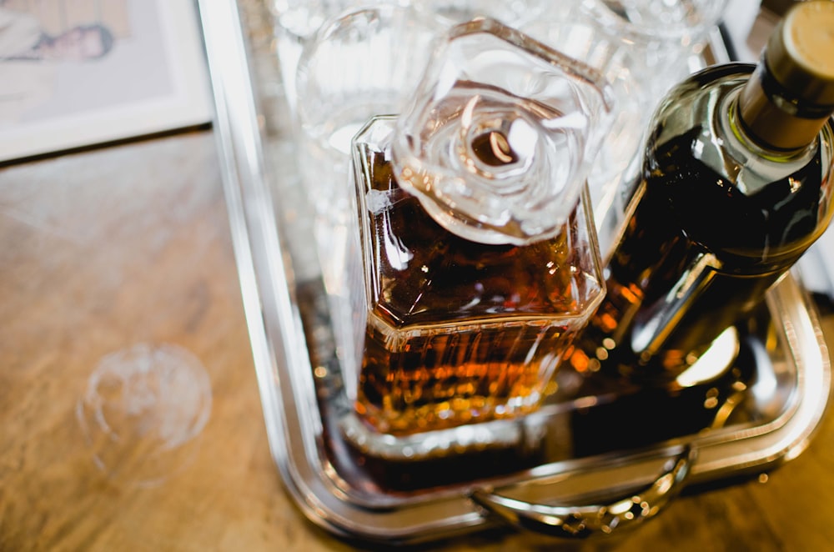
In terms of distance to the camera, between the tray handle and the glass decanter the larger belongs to the tray handle.
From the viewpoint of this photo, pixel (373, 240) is 16.7 inches away.
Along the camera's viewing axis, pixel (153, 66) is 26.4 inches out.
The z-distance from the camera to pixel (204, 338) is 23.8 inches.
